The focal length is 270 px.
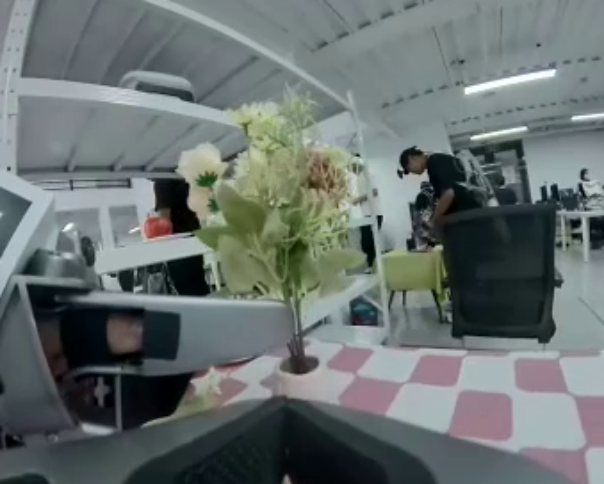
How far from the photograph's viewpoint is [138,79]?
788 mm

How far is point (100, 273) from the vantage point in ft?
1.65

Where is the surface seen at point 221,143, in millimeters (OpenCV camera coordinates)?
(-346, -436, 1124)

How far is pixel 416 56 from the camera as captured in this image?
281.3cm

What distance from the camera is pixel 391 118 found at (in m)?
4.54

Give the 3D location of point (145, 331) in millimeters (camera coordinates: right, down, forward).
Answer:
(-69, 39, 104)

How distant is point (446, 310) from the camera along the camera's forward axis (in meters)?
2.31

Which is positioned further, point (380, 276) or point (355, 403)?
point (380, 276)

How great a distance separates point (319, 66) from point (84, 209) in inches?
221.96

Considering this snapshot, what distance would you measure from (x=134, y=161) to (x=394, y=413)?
1.28 meters

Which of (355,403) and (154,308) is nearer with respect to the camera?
(154,308)

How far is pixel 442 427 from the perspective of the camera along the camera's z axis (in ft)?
0.74

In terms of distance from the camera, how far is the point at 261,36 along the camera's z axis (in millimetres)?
2046

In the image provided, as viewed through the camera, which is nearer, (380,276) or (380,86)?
(380,276)

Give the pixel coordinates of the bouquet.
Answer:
[278, 217]

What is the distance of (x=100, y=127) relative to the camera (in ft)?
2.29

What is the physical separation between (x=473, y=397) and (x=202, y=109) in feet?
3.18

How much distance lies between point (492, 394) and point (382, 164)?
5.34 m
